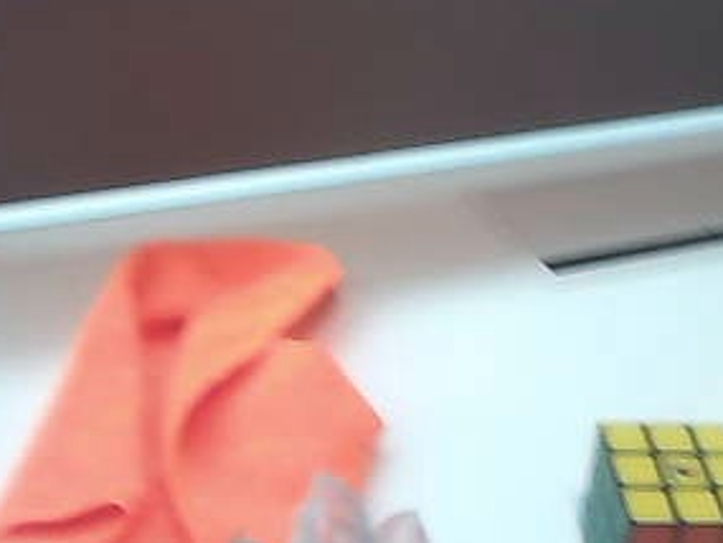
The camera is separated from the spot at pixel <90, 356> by 564mm.
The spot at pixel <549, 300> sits 655mm from the camera.
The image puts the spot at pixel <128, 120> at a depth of 663mm.
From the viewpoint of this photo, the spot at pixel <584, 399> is 588mm away.
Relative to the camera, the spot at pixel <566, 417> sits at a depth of 577mm.
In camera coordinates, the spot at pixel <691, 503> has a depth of 448mm.
